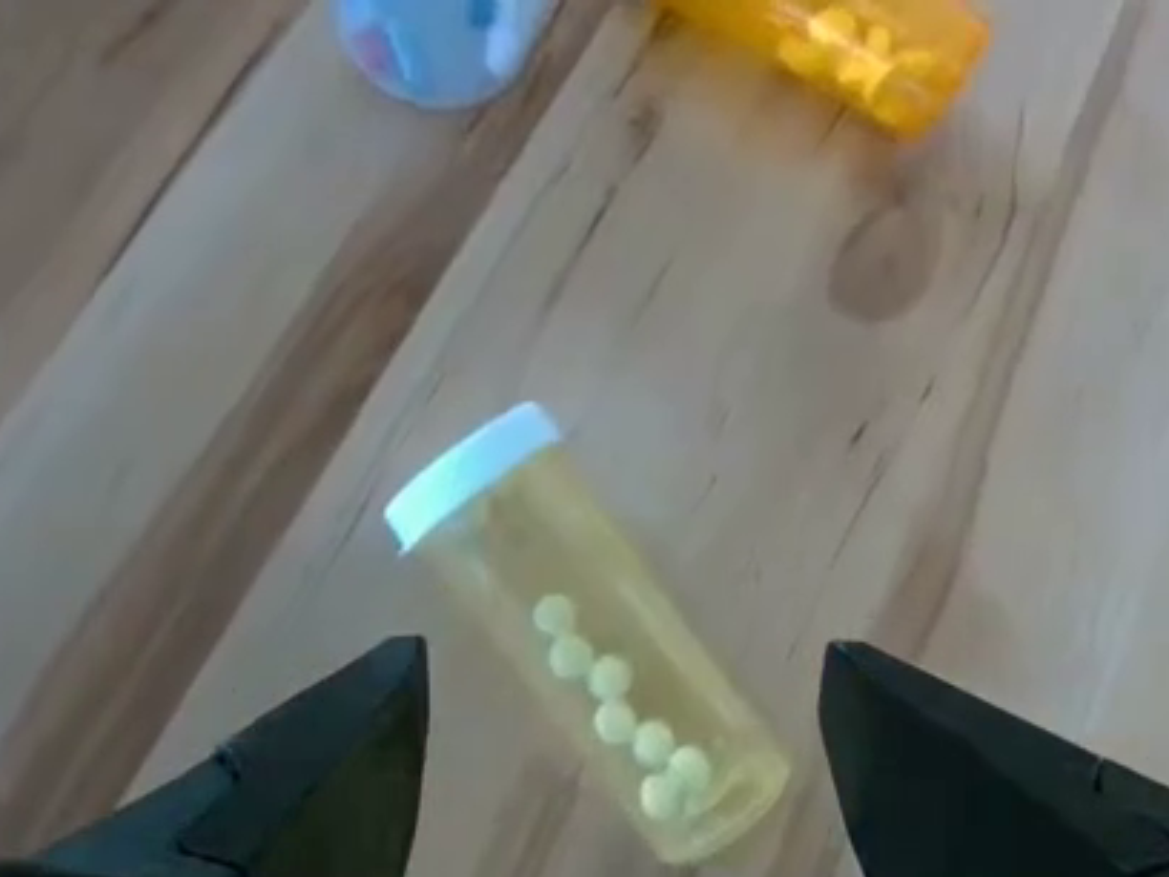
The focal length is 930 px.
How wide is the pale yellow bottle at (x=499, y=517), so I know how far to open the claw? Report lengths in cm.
2.4 cm
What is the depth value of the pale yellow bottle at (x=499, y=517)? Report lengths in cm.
13.1 cm
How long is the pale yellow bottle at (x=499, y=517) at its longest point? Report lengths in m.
0.068 m
